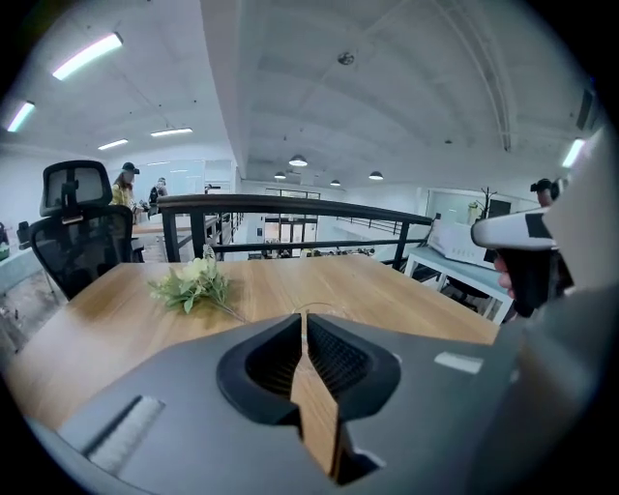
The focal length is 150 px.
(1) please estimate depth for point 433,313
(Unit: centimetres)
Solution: 31.2 cm.
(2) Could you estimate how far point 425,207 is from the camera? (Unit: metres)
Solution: 4.833 m.
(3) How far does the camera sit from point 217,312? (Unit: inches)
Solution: 11.1 in.
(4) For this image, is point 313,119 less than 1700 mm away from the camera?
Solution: No.
